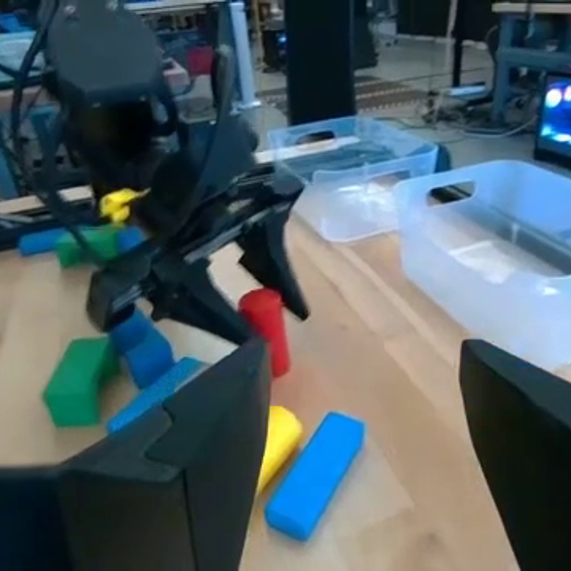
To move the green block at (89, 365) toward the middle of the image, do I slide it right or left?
right
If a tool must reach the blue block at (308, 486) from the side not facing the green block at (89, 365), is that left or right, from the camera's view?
right
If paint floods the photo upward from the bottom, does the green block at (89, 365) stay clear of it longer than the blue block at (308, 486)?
yes
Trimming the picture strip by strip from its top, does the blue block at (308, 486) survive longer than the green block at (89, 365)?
yes
